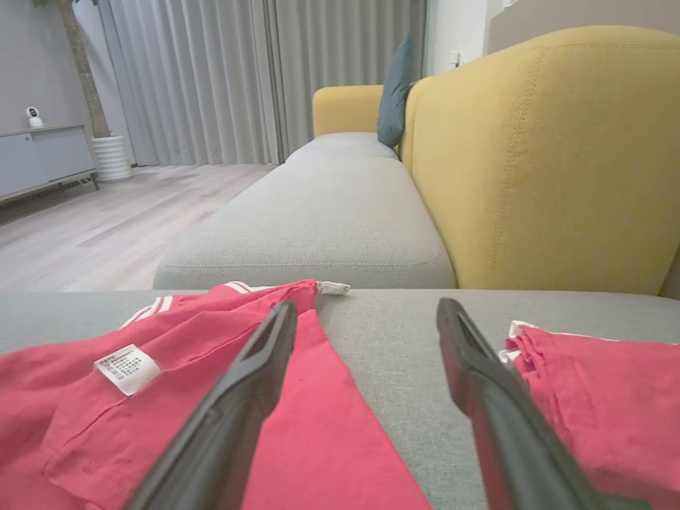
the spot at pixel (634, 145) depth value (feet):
1.4
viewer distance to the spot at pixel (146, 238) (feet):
5.8
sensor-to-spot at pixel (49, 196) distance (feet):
9.1
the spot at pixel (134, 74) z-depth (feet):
11.7
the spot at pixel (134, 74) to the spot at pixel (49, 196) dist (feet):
5.0
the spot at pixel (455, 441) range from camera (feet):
0.7
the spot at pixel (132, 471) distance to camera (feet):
0.6
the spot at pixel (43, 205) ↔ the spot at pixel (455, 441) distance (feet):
10.5
